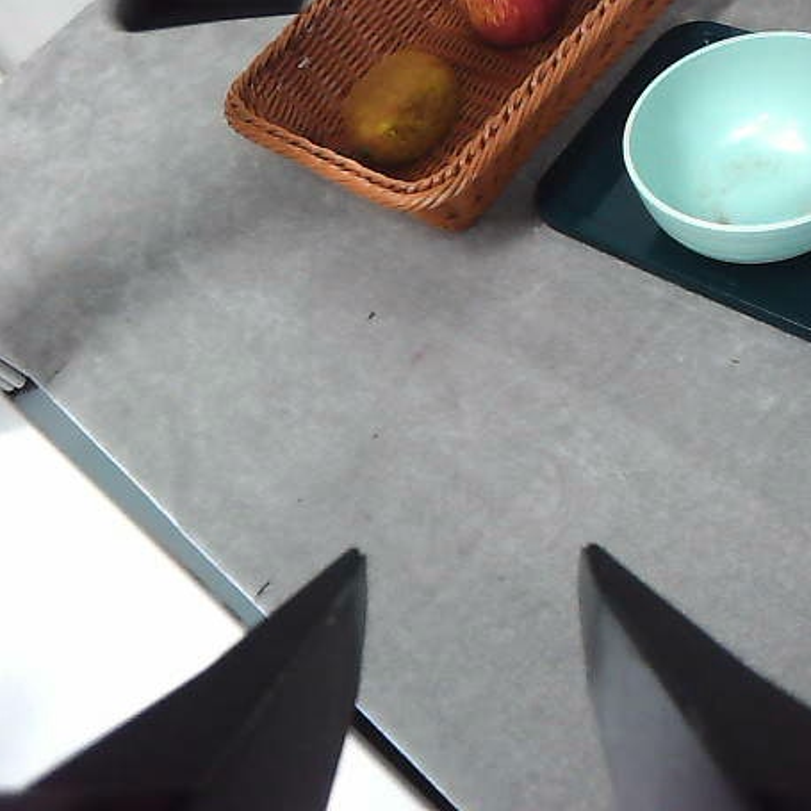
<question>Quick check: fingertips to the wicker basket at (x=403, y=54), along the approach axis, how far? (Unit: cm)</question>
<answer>Approx. 39.7 centimeters.</answer>
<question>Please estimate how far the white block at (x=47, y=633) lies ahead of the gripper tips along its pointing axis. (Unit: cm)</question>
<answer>Approx. 23.4 centimeters.</answer>
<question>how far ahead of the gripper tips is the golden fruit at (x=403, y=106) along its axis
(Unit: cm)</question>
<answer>Approx. 37.6 centimeters.</answer>
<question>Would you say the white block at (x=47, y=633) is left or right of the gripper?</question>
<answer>Left.</answer>
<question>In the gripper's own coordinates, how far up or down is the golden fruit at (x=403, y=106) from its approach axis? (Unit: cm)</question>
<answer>Up 5.3 centimeters.</answer>
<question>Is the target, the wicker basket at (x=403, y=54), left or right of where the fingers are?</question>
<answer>Left.</answer>
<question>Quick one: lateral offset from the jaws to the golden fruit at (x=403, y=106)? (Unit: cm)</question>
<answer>Left 3.7 centimeters.</answer>
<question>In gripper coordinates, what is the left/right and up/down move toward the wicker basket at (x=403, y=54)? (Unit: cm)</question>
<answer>Left 3.8 centimeters, up 8.0 centimeters.</answer>
